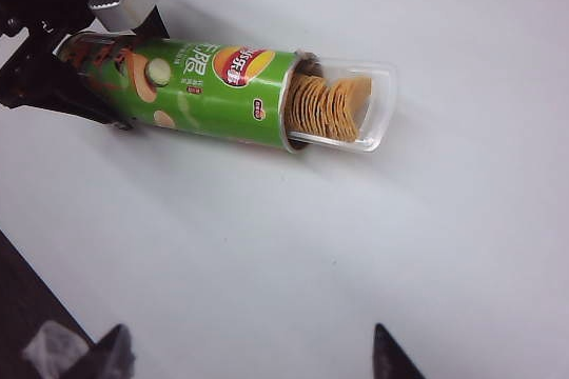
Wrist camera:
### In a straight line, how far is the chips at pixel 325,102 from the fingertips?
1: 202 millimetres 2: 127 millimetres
1

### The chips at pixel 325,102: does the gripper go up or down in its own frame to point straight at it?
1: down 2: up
1

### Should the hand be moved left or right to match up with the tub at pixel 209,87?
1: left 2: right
1

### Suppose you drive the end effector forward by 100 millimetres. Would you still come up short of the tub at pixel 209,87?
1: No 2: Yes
2

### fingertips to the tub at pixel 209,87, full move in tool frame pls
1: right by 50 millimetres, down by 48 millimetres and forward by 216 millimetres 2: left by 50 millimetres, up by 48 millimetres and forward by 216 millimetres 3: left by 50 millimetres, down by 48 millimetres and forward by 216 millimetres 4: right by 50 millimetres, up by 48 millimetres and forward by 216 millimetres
3

